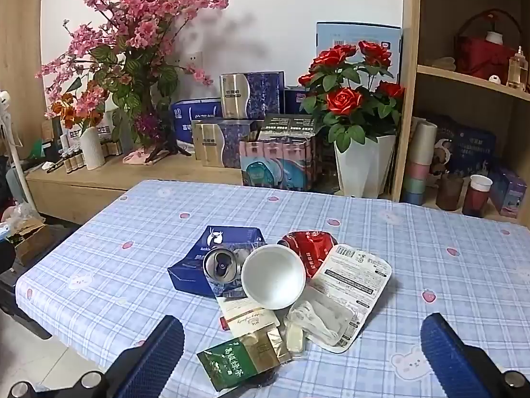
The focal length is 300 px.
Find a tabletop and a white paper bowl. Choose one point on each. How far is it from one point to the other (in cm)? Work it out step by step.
Tabletop: pixel (471, 274), depth ≈ 50.6 cm
White paper bowl: pixel (273, 278), depth ≈ 40.2 cm
Difference across the image ≈ 36.9 cm
Depth difference = 50.6 − 40.2 = 10.4 cm
Distance = √(difference across the image² + depth difference²) = √(36.9² + 10.4²) = 38.3 cm
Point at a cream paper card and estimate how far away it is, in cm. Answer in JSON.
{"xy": [248, 318], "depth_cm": 39.6}
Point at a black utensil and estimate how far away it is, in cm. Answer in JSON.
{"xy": [238, 392], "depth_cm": 32.3}
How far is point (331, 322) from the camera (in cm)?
40.2
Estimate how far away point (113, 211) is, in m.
0.697
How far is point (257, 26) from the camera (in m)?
0.882
